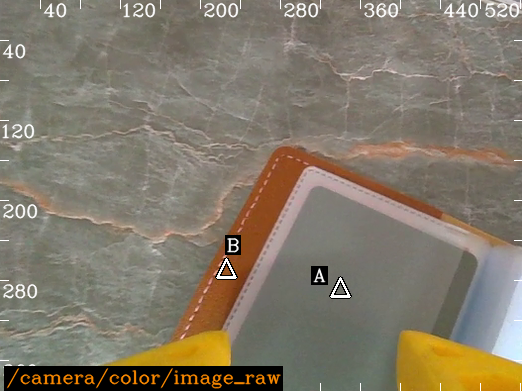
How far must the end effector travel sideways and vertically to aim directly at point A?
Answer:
That's 0.7 cm to the right and 0.0 cm up.
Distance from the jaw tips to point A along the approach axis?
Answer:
About 2.4 cm.
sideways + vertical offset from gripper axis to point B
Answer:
2.8 cm to the left and 0.1 cm up to line up with point B.
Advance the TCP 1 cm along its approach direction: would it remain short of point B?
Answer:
yes
